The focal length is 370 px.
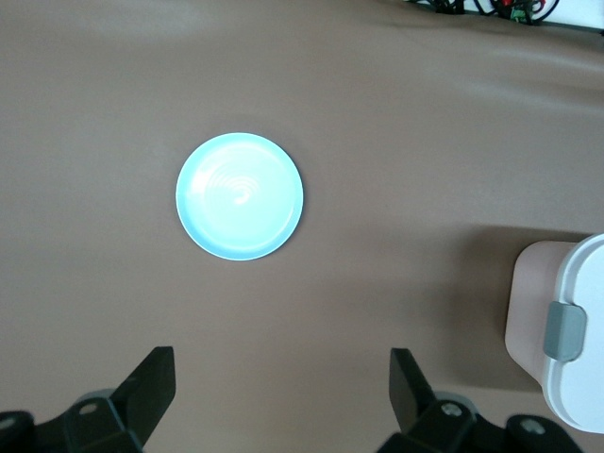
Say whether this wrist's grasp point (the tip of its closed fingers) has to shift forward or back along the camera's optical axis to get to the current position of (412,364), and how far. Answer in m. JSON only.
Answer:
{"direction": "back", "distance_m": 0.029}

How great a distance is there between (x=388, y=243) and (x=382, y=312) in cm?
10.9

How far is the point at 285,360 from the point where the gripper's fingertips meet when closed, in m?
0.43

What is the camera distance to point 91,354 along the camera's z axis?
56.3 centimetres

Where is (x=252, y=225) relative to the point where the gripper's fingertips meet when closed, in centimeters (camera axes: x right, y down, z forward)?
(-6.8, -7.0, 38.4)

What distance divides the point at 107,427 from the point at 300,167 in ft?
1.57

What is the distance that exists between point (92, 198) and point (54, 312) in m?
0.19

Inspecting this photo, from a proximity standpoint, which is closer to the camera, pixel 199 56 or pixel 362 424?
pixel 199 56

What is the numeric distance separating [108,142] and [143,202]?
10.2 centimetres

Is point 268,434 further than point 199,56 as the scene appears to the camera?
Yes

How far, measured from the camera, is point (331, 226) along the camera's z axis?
55.4cm

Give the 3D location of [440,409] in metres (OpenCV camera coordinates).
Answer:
(0.040, 0.052, 0.106)

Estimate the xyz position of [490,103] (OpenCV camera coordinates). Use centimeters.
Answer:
(27.7, -19.1, 54.4)

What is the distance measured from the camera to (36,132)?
53.9 cm

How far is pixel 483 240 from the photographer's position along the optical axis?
0.56m

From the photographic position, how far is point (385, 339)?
56.7cm

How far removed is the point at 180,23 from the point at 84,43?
0.14 m

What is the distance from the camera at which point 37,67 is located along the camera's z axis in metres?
0.53

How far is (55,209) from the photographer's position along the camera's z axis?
548mm

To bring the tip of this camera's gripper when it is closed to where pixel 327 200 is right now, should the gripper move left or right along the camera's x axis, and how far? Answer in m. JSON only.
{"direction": "right", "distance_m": 0.045}

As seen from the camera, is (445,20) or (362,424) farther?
(362,424)

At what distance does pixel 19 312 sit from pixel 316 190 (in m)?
0.49

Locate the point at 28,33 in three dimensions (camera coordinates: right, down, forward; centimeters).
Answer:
(-40.2, -28.7, 53.0)

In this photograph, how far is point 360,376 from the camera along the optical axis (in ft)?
1.87

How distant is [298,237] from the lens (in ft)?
1.82
